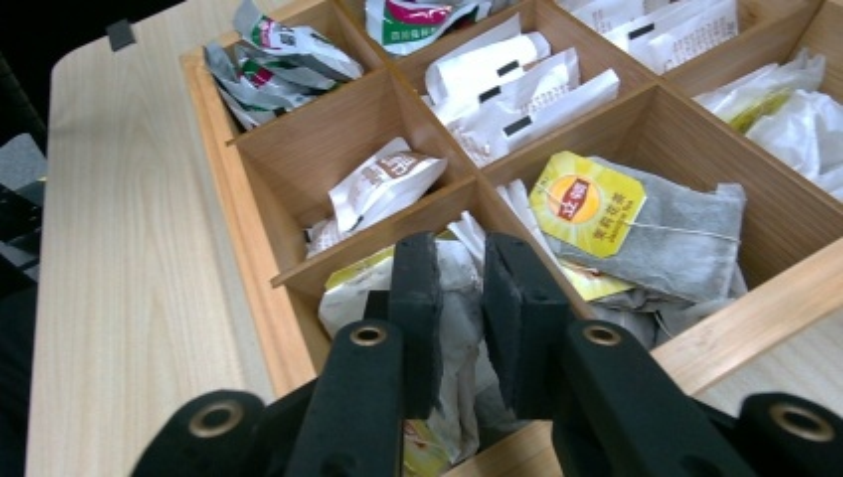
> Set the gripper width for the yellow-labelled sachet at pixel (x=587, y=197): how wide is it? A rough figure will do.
about 3 cm
